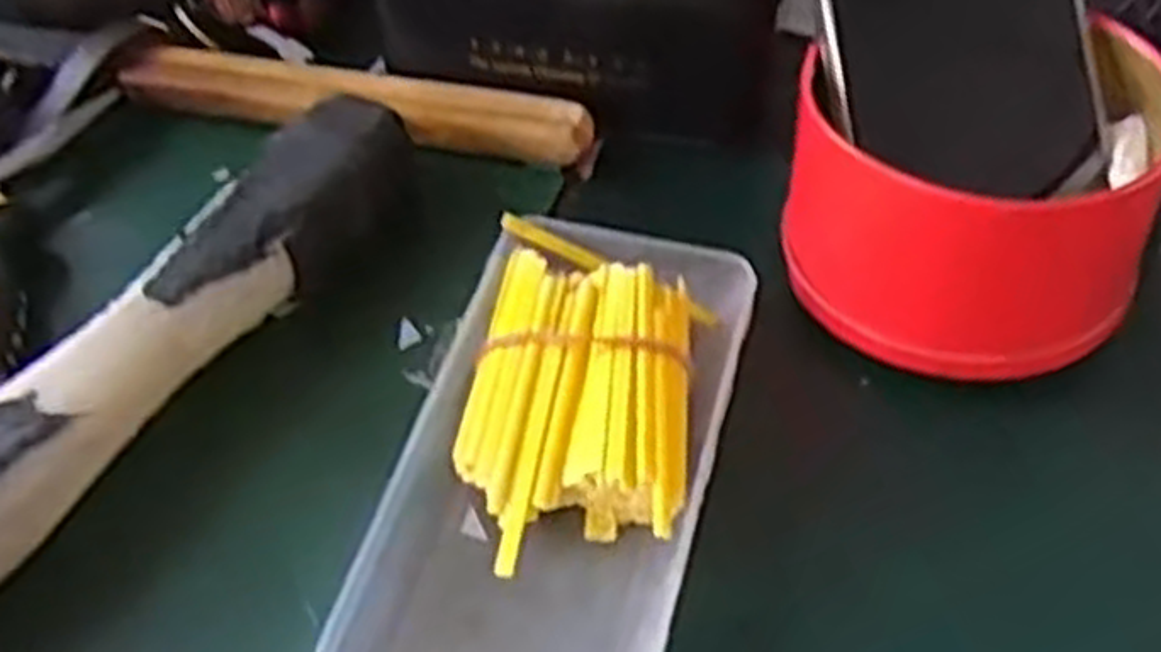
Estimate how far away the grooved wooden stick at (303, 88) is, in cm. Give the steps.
Endpoints: (121, 67), (595, 139)
Real span ~ 16.4 cm
Span in the image = sqrt((595 - 121)**2 + (139 - 67)**2) = 479 px
Focal length ~ 1220 px
Depth = focal length * real span / span in the image = 1220 * 16.4 / 479 = 41.8 cm
